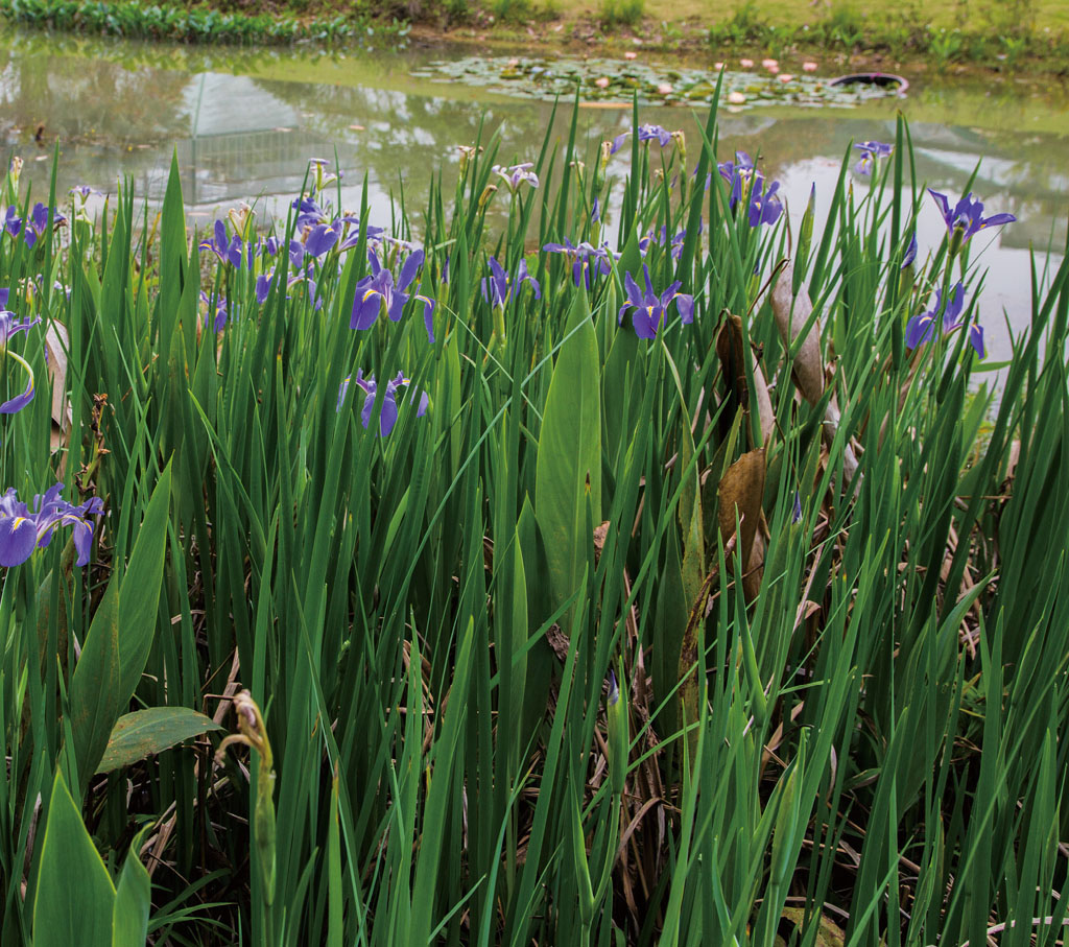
Q: Can you tell how far the broad green leaf at (570,455) is from the camera?
A: 5.2 ft
Q: Can you tell how far the purple iris flower at (387,400) is from the camera?
A: 5.3 ft
Q: Can you tell how far the spot at pixel (359,760) is from the camera?
A: 5.1 ft
Q: Can you tell how far the spot at pixel (185,313) is from the camera?
A: 5.5 ft
Q: Can you tell how far the spot at pixel (102,737) is from the camera?
A: 5.0 ft
Q: Can you tell how far the spot at pixel (744,385) is from the camera?
A: 5.5 ft
Q: What's the straight distance from the broad green leaf at (570,455) over to the spot at pixel (185,313)?
A: 1.5 ft
